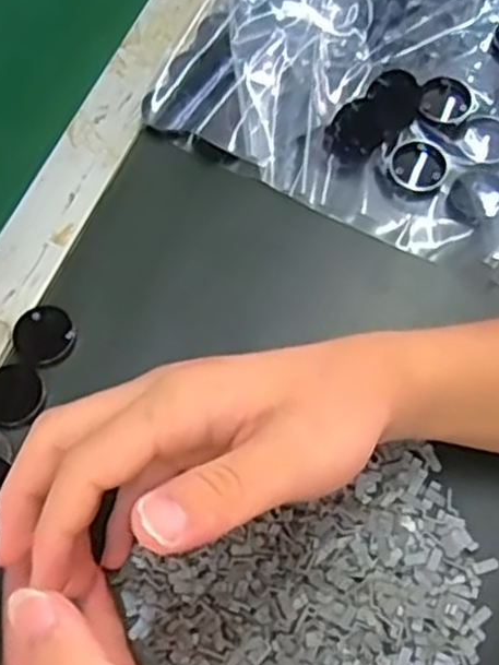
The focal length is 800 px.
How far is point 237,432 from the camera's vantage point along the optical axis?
288mm

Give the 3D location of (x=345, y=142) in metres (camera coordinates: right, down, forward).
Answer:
(0.052, -0.102, 0.428)

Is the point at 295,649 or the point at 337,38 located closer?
the point at 295,649

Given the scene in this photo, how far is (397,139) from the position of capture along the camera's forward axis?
427 millimetres

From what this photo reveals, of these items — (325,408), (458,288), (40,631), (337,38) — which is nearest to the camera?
(40,631)

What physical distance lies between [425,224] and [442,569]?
0.557 ft

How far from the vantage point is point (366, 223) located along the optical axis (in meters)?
0.415

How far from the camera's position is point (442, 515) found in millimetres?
359

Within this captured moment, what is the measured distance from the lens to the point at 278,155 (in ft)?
1.406

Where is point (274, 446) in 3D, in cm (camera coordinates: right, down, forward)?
(0.8, 3.8, 27.0)

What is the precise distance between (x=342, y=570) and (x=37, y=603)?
0.470 ft

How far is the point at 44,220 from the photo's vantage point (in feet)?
1.398

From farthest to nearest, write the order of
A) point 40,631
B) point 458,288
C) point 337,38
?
point 337,38
point 458,288
point 40,631

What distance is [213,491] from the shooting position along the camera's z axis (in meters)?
0.255

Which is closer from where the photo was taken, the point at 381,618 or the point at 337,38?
the point at 381,618

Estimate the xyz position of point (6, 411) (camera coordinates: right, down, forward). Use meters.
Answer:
(-0.116, 0.037, 0.383)

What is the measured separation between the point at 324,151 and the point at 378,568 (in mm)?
215

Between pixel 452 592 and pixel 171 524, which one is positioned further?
pixel 452 592

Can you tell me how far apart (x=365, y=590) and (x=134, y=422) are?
0.432 ft

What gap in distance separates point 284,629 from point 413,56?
31.1 cm

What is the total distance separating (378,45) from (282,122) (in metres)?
0.076

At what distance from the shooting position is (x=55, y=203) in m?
0.431

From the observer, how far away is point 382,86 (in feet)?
1.397
